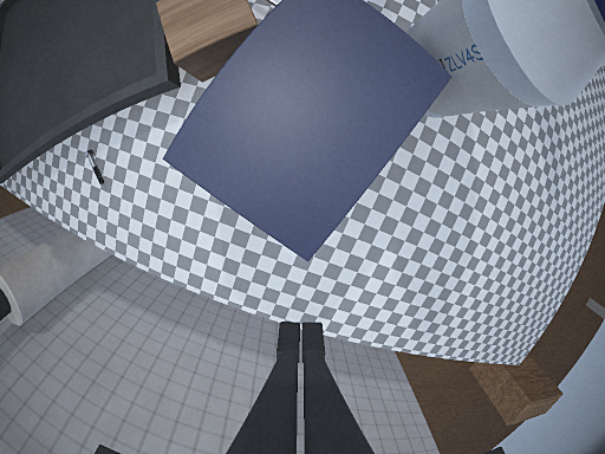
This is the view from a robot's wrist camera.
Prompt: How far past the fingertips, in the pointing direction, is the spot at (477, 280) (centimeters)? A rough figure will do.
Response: 8 centimeters

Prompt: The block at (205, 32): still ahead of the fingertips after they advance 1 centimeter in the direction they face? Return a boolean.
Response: true

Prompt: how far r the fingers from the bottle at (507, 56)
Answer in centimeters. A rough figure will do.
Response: 14 centimeters

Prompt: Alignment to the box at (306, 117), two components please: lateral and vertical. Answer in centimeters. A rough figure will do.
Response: right: 0 centimeters, up: 9 centimeters

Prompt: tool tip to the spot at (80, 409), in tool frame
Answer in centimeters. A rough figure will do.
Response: left: 29 centimeters, down: 20 centimeters, forward: 1 centimeter

